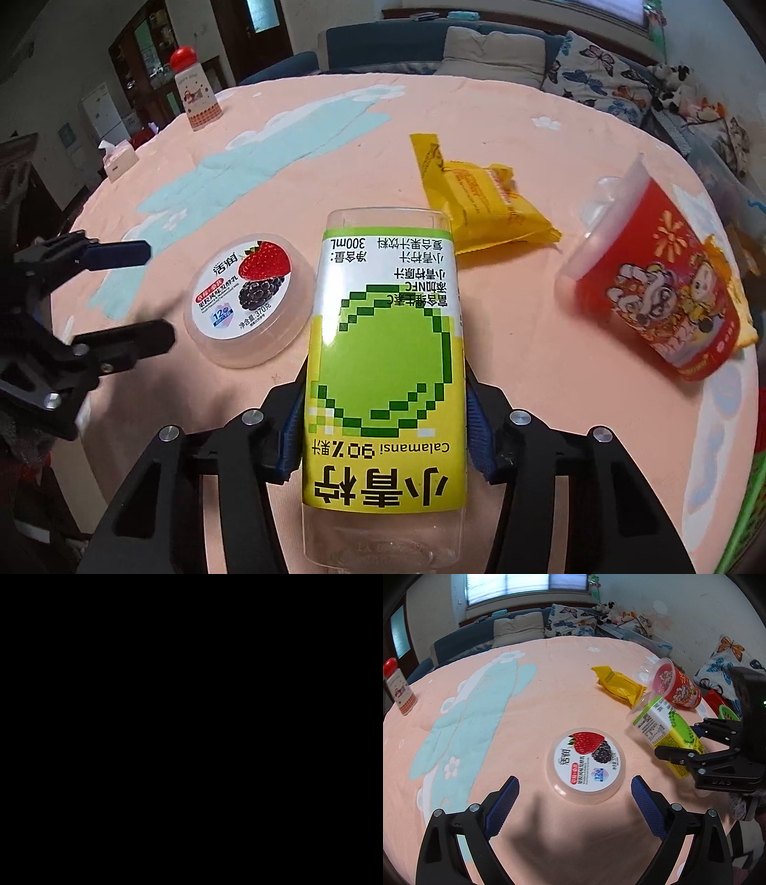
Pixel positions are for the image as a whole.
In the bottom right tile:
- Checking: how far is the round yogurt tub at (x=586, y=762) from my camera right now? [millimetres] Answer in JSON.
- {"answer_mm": 157}
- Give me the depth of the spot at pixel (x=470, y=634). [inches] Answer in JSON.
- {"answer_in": 42.2}
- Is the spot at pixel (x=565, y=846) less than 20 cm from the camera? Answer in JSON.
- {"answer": true}
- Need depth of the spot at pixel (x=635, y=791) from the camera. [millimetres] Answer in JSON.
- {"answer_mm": 101}
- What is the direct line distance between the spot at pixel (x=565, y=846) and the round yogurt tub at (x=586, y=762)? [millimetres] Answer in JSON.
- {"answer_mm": 93}
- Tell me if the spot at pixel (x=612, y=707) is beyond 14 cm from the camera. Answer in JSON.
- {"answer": true}
